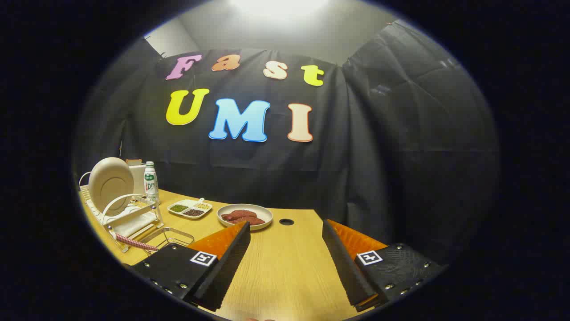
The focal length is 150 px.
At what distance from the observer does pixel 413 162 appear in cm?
46.4

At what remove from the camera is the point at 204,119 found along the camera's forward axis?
2.455 ft

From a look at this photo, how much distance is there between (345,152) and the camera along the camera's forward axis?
85.2cm

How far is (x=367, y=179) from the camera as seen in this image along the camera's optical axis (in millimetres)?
725

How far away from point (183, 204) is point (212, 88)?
0.854 m

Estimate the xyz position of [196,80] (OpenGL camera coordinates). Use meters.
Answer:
(-0.673, 0.720, -0.727)

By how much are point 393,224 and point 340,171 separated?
47.9cm

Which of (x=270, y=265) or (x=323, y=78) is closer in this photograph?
(x=270, y=265)

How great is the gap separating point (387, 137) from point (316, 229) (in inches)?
24.27

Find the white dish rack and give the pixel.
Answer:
(129,219)

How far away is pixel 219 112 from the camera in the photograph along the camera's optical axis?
768 millimetres

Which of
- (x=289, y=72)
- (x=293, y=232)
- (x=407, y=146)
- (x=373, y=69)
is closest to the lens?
(x=293, y=232)

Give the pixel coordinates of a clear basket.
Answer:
(172, 237)

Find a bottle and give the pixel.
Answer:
(151, 182)

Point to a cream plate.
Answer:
[111,182]

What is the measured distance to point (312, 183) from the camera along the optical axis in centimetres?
85.4

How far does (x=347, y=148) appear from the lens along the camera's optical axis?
2.805 feet

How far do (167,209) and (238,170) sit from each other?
1.552 feet

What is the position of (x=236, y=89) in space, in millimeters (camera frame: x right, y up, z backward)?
(-341, 575, -789)

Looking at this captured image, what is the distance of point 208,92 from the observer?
0.750 metres

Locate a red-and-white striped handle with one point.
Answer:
(133, 243)

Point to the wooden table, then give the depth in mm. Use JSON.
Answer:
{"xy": [285, 267], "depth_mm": 209}

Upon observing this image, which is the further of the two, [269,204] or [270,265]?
[269,204]
